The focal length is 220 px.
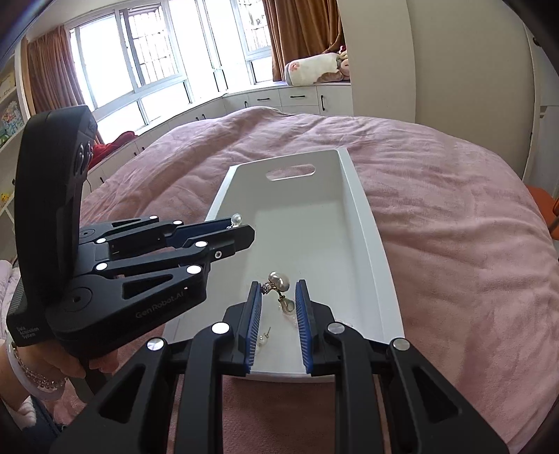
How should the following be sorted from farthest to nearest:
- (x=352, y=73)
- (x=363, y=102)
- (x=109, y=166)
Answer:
(x=109, y=166)
(x=363, y=102)
(x=352, y=73)

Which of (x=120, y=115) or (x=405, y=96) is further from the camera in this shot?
(x=120, y=115)

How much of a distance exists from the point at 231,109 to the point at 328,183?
82.32 inches

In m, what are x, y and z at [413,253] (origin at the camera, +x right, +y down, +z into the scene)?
(0.180, 0.028, 0.246)

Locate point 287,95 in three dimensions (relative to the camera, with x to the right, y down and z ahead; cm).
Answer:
(6.9, -115.3, 154.9)

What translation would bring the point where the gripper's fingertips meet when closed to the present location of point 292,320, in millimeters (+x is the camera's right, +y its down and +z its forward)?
(14, 65, 106)

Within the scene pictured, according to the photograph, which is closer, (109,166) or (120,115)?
(109,166)

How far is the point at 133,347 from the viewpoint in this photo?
0.23 meters

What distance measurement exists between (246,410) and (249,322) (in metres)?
0.17

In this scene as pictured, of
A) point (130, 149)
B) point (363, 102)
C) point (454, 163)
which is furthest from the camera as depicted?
point (130, 149)

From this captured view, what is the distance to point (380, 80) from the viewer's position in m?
0.85

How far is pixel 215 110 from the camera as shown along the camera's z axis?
1.88m

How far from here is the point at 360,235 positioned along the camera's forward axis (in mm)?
194

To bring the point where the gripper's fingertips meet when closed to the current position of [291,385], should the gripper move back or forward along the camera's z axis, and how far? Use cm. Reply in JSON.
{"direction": "forward", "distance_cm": 4.9}

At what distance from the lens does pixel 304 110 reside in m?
1.57

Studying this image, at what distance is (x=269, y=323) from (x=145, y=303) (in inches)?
7.50

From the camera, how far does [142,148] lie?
4.600 ft

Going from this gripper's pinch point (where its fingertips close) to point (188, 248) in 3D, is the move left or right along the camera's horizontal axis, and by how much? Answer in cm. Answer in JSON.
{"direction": "left", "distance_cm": 5.3}

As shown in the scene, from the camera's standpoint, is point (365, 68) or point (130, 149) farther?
point (130, 149)

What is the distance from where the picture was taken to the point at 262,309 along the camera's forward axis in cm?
25.5

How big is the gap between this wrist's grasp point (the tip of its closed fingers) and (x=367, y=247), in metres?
0.08

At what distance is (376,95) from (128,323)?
1.33 metres

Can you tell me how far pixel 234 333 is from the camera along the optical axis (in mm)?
79

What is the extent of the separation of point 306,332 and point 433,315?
20.0 centimetres

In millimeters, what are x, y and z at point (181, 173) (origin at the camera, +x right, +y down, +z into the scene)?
(-273, -166, 538)

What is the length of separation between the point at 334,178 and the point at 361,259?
0.17 meters

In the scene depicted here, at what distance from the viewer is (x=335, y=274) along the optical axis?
264mm
